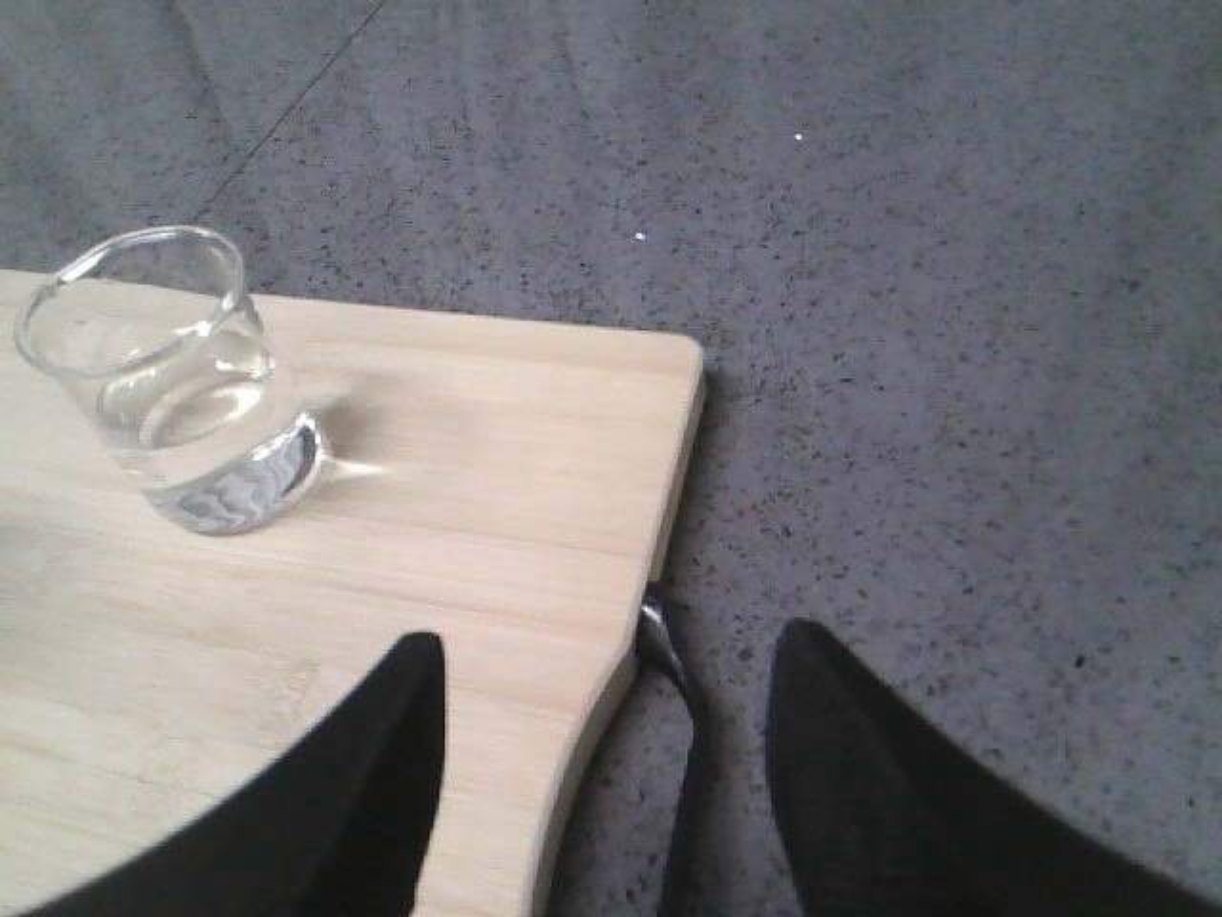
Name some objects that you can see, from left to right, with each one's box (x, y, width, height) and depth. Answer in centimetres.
wooden cutting board: [0, 271, 703, 646], 23.1 cm
black strap: [636, 585, 74, 332], 20.0 cm

